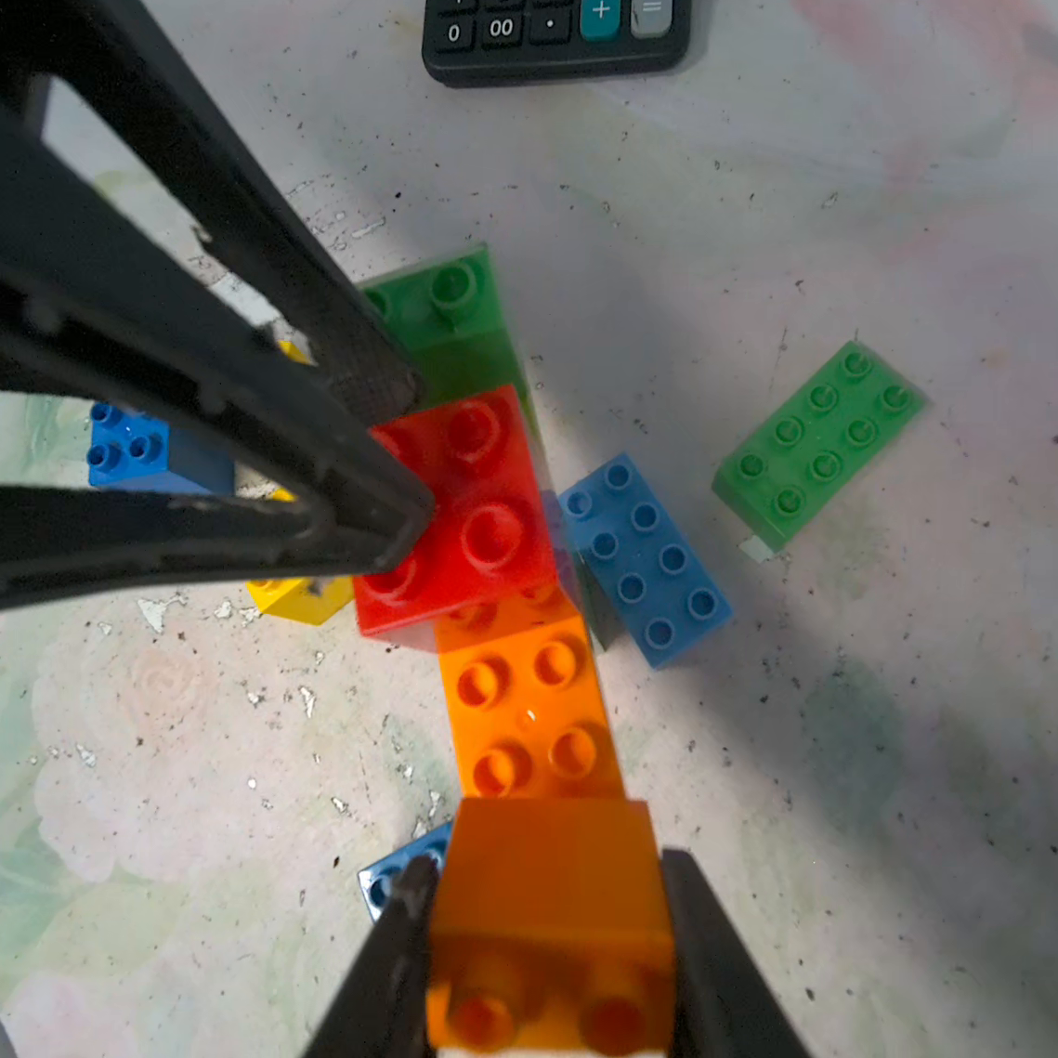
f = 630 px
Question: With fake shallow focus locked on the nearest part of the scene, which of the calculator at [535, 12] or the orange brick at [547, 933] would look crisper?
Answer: The orange brick

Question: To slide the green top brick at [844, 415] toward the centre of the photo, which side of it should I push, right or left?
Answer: Right

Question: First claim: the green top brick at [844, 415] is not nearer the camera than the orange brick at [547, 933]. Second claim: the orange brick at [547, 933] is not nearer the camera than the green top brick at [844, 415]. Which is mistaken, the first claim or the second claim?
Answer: The second claim

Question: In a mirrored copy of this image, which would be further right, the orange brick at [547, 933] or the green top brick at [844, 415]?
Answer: The orange brick

